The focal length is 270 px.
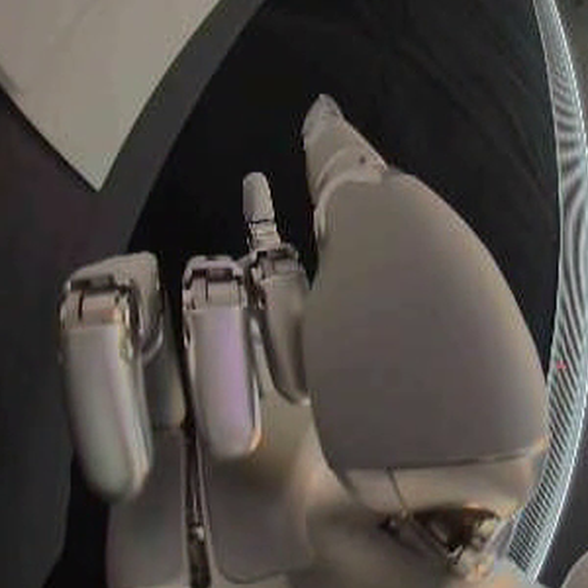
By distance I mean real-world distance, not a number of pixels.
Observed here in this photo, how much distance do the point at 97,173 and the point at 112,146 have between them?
0.022 meters

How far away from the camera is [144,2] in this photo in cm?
11.4

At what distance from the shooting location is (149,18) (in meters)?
0.130

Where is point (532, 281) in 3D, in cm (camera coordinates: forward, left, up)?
(92.6, -111.3, -0.6)

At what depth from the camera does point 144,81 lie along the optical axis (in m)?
0.168

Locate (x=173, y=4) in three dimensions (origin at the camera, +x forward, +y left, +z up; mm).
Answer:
(143, 103, 172)

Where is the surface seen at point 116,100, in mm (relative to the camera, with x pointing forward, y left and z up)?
(148, 135, 104)

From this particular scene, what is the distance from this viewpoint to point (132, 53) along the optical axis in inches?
5.35

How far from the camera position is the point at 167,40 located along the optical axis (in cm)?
16.5

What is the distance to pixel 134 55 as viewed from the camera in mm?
139

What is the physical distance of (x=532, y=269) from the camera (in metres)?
0.916

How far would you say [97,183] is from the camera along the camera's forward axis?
173mm

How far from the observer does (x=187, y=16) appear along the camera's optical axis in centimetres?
16.9
